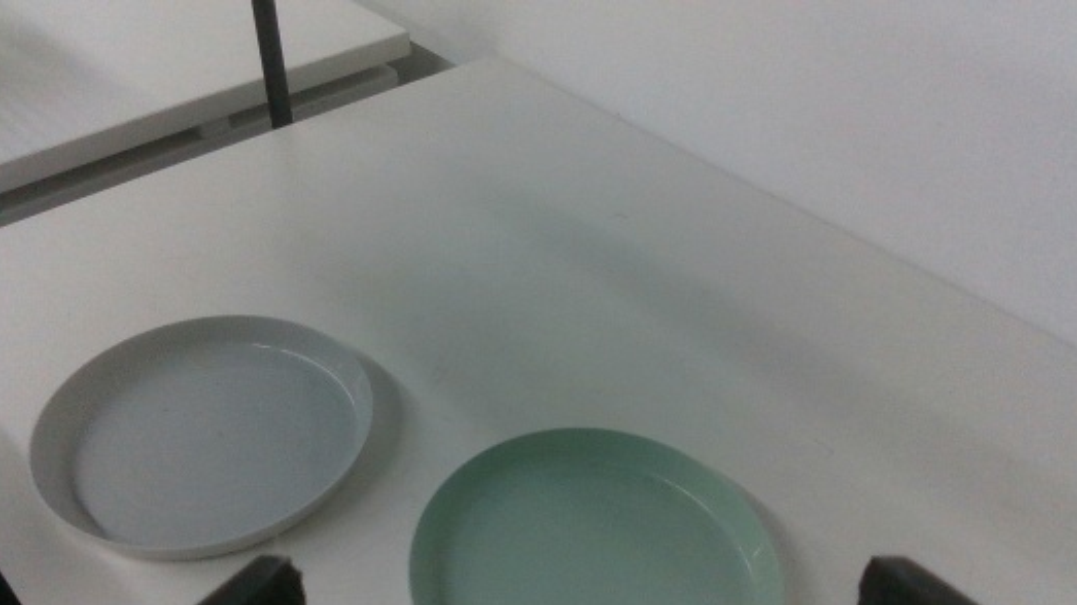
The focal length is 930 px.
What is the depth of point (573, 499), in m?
0.505
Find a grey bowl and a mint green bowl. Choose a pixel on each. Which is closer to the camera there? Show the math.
Grey bowl: at (209, 431), depth ≈ 53.9 cm
Mint green bowl: at (598, 577), depth ≈ 46.6 cm
Compare the depths: 46.6 < 53.9
Closer: mint green bowl
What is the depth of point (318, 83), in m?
0.952
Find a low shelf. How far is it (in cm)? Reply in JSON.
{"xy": [124, 83], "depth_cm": 87.1}
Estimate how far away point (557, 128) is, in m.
0.820
